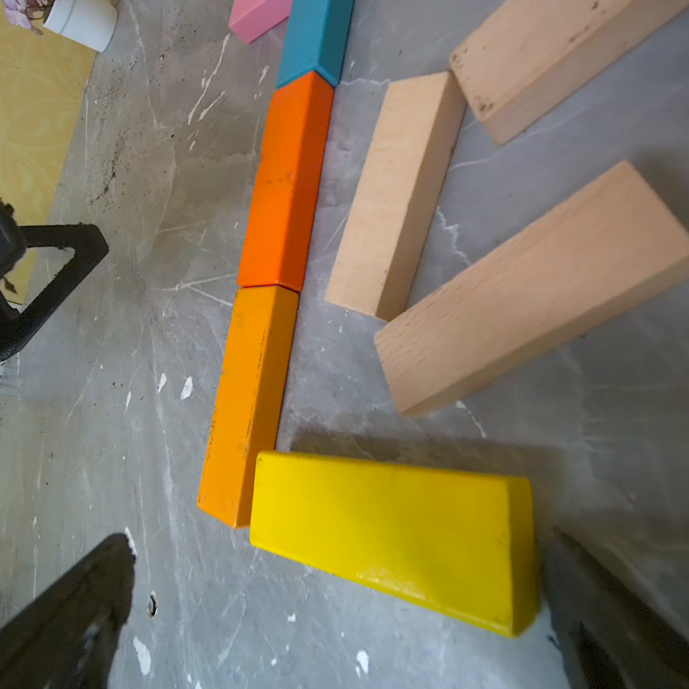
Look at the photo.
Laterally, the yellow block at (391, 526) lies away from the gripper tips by 1.6 cm right.
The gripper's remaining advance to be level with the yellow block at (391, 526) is 1.5 cm.
